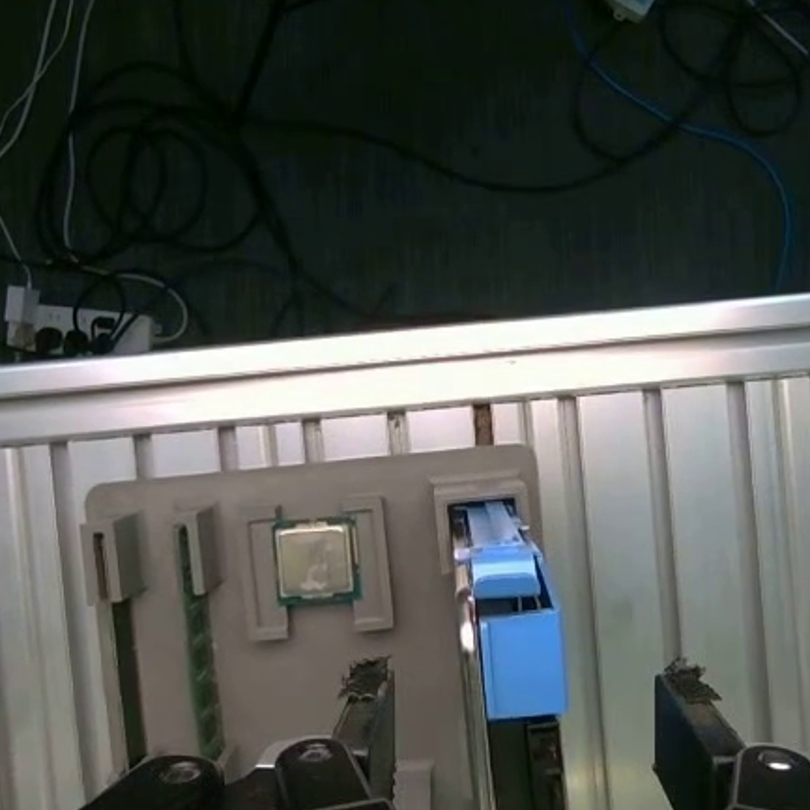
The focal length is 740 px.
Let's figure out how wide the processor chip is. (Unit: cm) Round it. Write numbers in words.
Four centimetres
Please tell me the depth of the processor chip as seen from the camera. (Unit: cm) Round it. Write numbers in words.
Thirty-two centimetres
